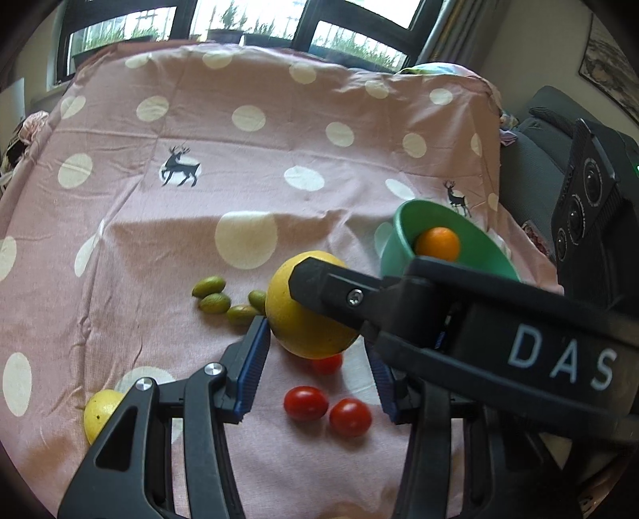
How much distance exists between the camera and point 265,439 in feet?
0.458

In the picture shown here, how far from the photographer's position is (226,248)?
236mm

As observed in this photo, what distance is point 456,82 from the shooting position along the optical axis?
0.484m

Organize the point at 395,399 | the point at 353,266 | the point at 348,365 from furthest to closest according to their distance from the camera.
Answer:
the point at 353,266 → the point at 348,365 → the point at 395,399

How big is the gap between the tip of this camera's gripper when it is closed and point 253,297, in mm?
98

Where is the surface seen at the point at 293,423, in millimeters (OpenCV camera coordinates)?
(-20, 123, 156)

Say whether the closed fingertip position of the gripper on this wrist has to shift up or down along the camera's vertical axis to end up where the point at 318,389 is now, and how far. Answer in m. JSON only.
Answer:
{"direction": "down", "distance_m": 0.061}

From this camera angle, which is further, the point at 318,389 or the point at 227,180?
the point at 227,180

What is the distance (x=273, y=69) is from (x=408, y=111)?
35.6 cm

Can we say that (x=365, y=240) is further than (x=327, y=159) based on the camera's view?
No

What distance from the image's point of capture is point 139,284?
0.183m

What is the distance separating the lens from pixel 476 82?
0.462 metres

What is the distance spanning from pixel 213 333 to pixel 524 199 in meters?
0.833

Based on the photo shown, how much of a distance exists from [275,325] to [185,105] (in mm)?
468

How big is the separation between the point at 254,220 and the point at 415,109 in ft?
1.835

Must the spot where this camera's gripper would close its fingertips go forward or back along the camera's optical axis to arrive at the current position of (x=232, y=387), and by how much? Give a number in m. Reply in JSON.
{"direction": "back", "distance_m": 0.060}

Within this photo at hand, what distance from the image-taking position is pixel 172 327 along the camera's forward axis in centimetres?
17.9

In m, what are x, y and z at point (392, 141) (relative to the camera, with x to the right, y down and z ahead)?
(0.176, -0.292, 0.526)

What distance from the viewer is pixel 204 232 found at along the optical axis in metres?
0.229

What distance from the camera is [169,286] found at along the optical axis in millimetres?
197

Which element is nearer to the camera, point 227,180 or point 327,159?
point 227,180

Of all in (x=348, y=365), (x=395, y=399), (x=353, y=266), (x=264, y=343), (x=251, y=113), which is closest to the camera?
(x=395, y=399)

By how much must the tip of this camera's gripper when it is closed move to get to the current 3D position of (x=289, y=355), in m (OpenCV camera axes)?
(-0.026, 0.045, 0.065)

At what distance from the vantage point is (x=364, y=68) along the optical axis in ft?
3.451

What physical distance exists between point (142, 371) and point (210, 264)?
0.123 meters

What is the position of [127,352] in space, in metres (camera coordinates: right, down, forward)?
(-0.160, 0.076, 0.146)
